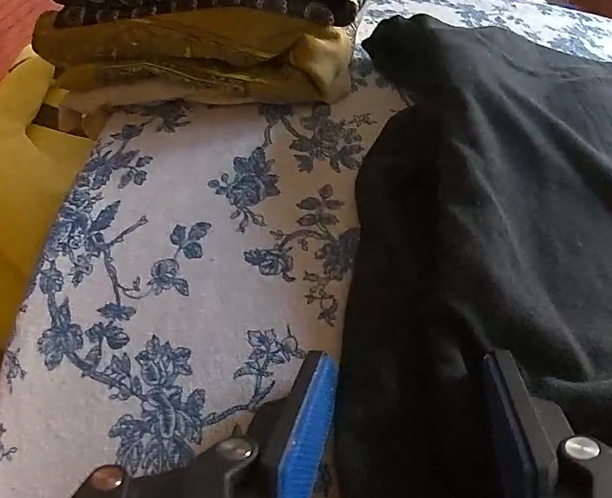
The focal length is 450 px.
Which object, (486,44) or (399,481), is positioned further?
(486,44)

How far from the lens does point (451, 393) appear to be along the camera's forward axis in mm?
102

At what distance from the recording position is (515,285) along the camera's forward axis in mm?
115

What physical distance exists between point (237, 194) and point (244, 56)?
0.070 meters

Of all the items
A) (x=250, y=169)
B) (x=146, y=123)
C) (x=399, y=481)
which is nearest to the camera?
(x=399, y=481)

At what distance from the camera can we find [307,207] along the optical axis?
0.565ft

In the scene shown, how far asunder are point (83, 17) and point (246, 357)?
0.642 ft

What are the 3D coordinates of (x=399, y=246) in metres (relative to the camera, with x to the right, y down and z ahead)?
(0.031, -0.001, 0.145)

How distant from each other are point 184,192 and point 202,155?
2.5 cm

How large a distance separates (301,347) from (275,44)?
13.9cm

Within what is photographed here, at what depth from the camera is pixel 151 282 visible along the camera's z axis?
152mm

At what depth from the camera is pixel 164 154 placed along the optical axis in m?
0.201

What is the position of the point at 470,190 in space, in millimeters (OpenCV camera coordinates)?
(51, -19, 132)

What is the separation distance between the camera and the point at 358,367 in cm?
12.2

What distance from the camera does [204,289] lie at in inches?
5.89

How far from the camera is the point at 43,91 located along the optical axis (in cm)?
38.2

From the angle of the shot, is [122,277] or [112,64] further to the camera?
[112,64]

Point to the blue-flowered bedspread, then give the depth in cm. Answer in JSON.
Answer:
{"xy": [176, 261], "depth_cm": 15.8}
